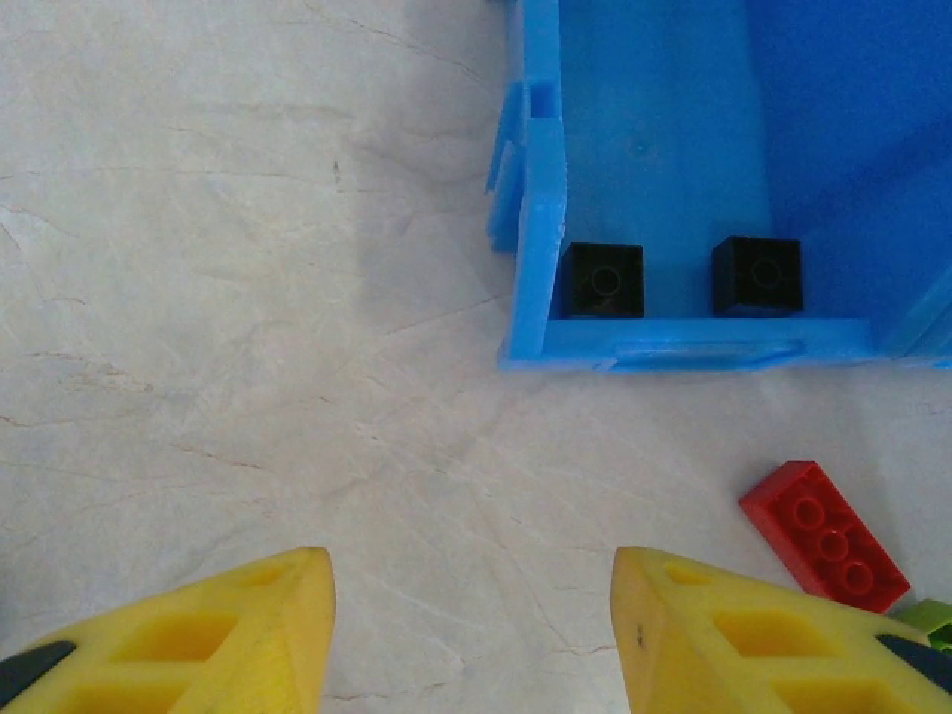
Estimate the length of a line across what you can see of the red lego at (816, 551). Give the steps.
Actual size ≈ 3.6 cm
Endpoints: (790, 572), (858, 519)
Apparent size = sqrt((858 - 790)^2 + (572 - 519)^2) = 86 px
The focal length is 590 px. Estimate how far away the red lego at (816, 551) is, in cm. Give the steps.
Distance from the camera = focal length * actual size / apparent size = 590 * 3.6 / 86 = 24.7 cm
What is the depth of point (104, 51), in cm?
27.8
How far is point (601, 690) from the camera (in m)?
0.24
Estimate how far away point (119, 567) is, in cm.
24.0
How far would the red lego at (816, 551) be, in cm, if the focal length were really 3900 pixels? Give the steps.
Distance from the camera = focal length * actual size / apparent size = 3900 * 3.6 / 86 = 163.3 cm
